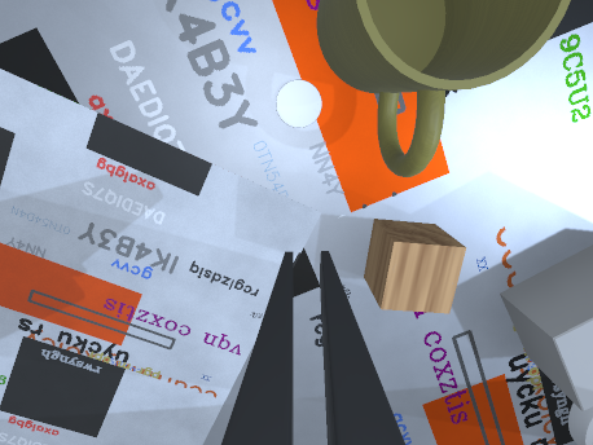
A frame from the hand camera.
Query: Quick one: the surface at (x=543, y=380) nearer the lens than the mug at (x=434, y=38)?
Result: no
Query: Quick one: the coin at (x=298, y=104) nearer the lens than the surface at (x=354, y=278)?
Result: yes
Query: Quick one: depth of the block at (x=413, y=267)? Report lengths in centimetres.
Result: Estimated at 20.2 centimetres.
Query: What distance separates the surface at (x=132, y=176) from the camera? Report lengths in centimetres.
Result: 21.6 centimetres or so.
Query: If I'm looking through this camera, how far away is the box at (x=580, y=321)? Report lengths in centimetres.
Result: About 20.8 centimetres from the camera.
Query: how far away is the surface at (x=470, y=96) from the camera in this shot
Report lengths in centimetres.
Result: It's roughly 21.5 centimetres from the lens.
